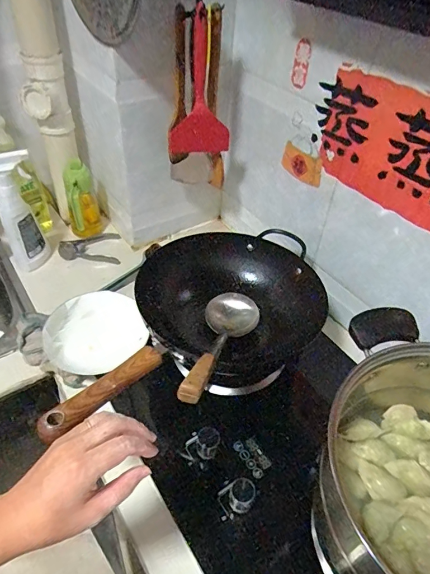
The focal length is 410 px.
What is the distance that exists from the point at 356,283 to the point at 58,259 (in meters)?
0.694

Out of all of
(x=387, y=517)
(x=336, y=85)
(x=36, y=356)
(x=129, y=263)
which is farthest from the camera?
(x=129, y=263)

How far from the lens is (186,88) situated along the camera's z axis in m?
0.804

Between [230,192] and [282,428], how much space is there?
608 mm

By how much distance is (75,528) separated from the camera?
1.095 feet

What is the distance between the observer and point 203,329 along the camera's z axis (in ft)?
2.406

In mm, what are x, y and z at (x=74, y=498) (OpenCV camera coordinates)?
(-114, 170, 328)

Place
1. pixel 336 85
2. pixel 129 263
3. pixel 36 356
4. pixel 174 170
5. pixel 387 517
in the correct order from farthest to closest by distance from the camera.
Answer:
pixel 129 263, pixel 174 170, pixel 36 356, pixel 336 85, pixel 387 517

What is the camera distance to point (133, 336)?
80.9 cm

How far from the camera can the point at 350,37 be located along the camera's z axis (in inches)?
24.54

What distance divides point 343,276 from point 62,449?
2.128 feet

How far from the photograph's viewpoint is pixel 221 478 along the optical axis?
637 mm

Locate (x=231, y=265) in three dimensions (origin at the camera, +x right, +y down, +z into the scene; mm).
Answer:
(32, -43, 803)

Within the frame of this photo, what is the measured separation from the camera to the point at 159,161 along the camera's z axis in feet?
3.008

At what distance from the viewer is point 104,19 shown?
710mm

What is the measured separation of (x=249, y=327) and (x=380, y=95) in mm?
430

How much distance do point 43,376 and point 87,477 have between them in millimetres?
484

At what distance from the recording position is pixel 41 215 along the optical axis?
1068 mm

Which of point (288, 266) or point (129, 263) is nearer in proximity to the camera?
point (288, 266)

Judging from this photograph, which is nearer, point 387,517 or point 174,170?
point 387,517

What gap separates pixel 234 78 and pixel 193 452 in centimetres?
77.6

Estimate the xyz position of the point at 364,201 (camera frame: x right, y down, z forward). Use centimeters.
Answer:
(26.4, -15.0, 72.5)

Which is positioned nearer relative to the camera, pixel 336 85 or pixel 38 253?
pixel 336 85
